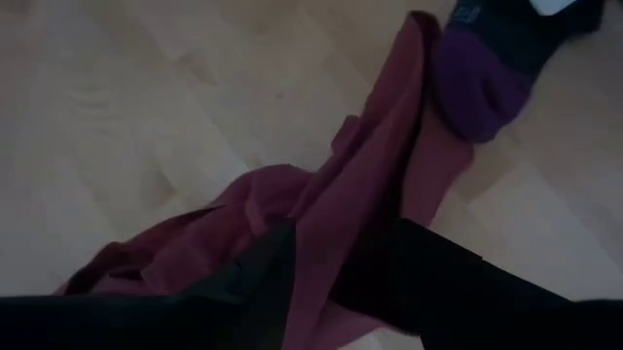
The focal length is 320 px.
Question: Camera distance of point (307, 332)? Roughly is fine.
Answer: Depth: 5 in.

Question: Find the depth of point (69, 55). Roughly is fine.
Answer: Approximately 8 in.

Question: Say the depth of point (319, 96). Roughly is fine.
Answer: 7 in, roughly.

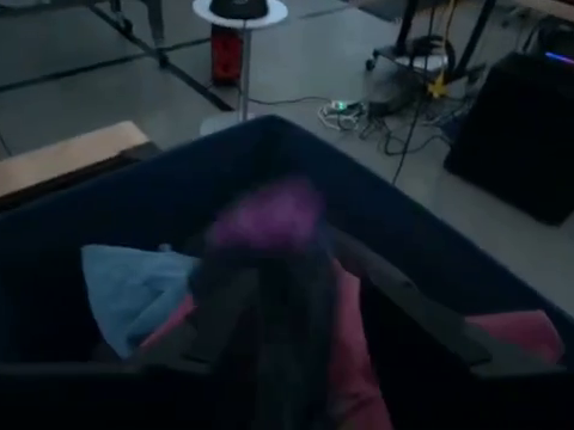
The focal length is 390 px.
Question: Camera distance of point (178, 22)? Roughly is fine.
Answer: Depth: 113 in.

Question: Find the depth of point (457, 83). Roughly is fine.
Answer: Approximately 98 in.

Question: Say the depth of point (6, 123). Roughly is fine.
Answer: 73 in, roughly.

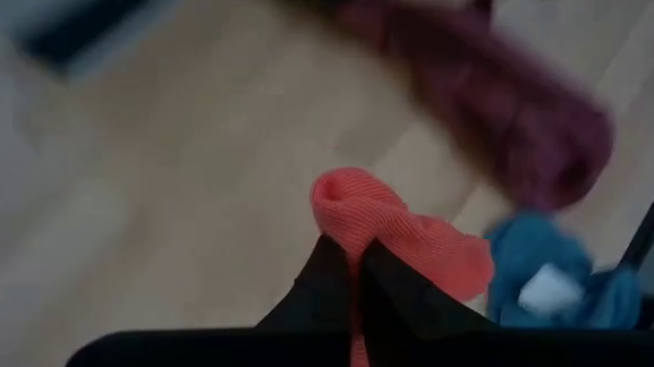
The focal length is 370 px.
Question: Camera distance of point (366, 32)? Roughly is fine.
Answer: Depth: 13 in.

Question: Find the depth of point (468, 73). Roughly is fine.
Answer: Approximately 12 in.

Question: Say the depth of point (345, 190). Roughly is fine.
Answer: 4 in, roughly.

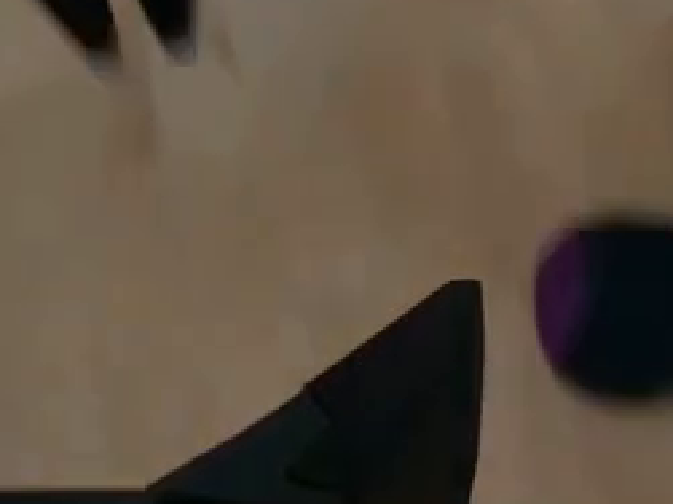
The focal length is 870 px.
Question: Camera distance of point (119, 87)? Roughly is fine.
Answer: Depth: 18 in.

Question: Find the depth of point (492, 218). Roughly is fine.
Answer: Approximately 15 in.

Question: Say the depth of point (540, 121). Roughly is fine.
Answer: 15 in, roughly.

